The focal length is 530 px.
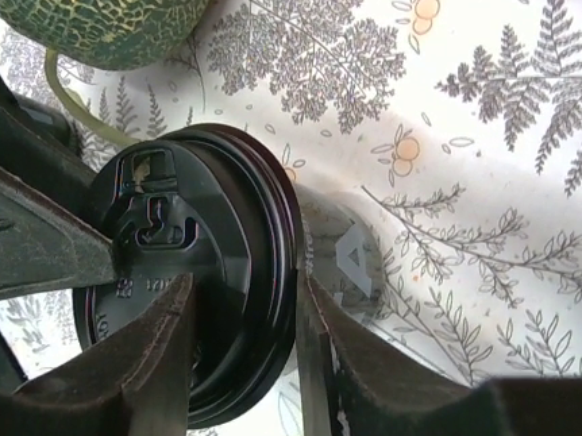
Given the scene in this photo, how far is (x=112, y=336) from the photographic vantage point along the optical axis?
9.5cm

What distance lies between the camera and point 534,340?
191 millimetres

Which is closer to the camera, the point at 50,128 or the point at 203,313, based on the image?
the point at 203,313

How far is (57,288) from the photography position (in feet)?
0.52

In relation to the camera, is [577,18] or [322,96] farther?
[322,96]

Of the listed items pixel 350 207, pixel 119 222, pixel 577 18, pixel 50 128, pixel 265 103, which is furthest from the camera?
pixel 50 128

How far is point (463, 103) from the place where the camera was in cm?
21.3

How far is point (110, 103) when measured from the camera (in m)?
0.34

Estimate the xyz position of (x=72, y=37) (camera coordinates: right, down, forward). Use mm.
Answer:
(-100, -83, 235)

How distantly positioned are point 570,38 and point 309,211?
0.394 feet

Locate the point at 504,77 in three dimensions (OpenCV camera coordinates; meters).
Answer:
(0.080, -0.053, 0.205)

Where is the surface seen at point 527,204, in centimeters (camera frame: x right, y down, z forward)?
(8.5, -0.5, 19.7)

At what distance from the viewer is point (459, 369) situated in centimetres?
20.5

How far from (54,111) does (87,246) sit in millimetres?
232

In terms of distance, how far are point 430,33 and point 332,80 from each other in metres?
0.05

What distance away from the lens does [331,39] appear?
25.1 centimetres

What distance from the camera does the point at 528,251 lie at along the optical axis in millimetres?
195

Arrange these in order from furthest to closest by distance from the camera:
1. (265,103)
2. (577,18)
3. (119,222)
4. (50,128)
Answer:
1. (50,128)
2. (265,103)
3. (577,18)
4. (119,222)

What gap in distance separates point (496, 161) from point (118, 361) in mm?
166

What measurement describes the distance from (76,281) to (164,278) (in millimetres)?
28

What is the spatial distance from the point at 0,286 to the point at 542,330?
0.18 m

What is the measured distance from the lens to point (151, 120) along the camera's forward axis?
12.55 inches

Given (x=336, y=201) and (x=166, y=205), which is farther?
(x=336, y=201)
